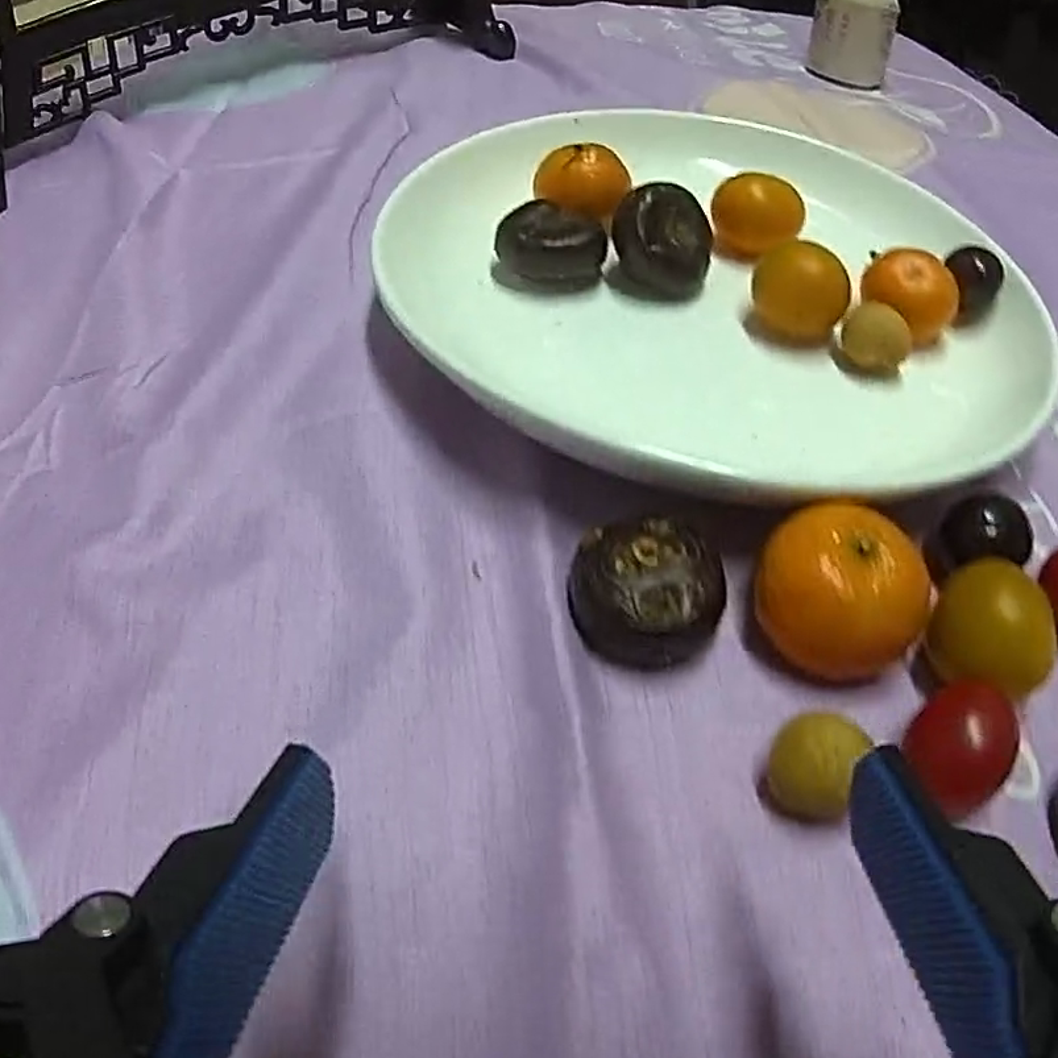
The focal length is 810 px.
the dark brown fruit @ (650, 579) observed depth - 8in
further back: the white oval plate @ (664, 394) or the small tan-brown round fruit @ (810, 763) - the white oval plate
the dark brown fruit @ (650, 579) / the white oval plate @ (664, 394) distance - 3in
